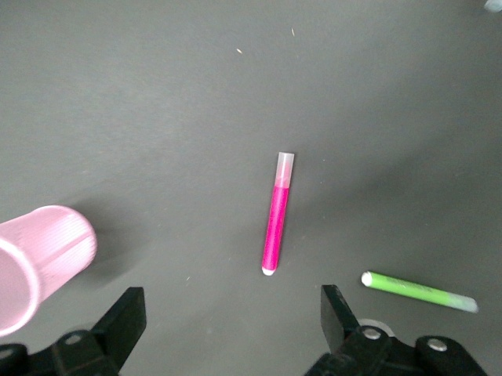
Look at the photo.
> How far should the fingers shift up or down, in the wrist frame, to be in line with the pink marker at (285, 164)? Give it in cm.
Up 7.7cm.
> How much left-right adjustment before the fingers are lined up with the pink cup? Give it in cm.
Left 17.1cm.
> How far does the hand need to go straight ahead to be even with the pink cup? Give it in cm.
About 10.2cm.
